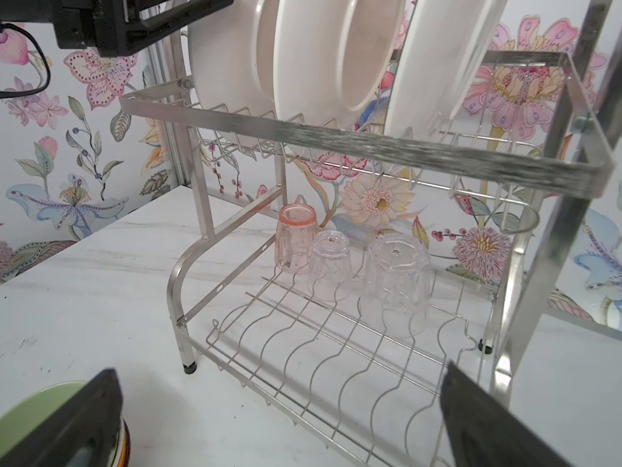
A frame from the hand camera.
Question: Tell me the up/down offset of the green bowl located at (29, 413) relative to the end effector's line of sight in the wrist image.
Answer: Down by 8.4 inches

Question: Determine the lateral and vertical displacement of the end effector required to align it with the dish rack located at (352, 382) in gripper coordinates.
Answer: Right by 3.8 inches and down by 10.9 inches

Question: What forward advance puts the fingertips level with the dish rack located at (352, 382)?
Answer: About 7.8 inches

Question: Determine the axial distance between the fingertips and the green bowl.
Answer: About 5.0 inches

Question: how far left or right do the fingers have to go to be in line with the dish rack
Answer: Right by 3.8 inches

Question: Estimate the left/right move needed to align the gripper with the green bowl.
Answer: Left by 8.9 inches

